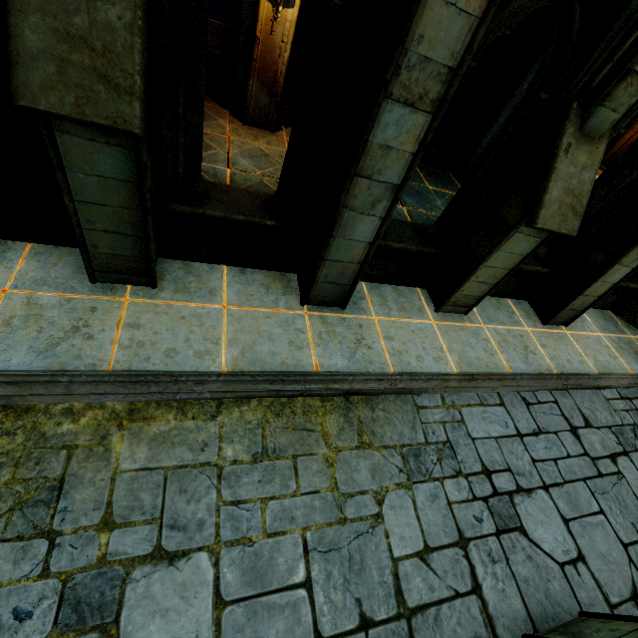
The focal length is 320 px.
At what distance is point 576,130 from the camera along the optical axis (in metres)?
3.68

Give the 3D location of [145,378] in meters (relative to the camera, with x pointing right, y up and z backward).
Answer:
(-1.86, -0.64, -3.42)

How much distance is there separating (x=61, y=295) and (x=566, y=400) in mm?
7764

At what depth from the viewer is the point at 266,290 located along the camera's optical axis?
15.0 ft

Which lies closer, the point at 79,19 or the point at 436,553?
the point at 79,19

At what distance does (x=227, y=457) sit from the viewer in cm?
338

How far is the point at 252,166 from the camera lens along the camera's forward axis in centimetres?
532

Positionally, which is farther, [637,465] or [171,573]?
[637,465]

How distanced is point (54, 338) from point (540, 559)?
236 inches

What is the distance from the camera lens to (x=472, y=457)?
4344 millimetres

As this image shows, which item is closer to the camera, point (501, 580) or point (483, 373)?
point (501, 580)

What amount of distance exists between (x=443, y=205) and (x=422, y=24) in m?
4.72

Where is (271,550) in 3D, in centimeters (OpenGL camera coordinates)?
(-45, -219, -301)

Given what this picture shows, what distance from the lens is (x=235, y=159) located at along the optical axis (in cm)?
529

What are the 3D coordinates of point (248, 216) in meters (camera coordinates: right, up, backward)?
(-0.89, 1.29, -4.04)

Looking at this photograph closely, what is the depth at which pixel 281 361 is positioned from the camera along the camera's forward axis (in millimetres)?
3943

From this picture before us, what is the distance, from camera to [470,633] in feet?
10.3

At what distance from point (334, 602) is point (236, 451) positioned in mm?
1647

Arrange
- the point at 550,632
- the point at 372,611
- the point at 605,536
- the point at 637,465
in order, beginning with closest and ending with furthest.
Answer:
the point at 372,611 < the point at 550,632 < the point at 605,536 < the point at 637,465

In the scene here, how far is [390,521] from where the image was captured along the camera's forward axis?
351cm

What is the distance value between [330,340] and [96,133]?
127 inches

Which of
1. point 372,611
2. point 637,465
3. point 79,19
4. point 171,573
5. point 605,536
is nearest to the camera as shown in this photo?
point 79,19

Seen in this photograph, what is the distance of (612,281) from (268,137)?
272 inches
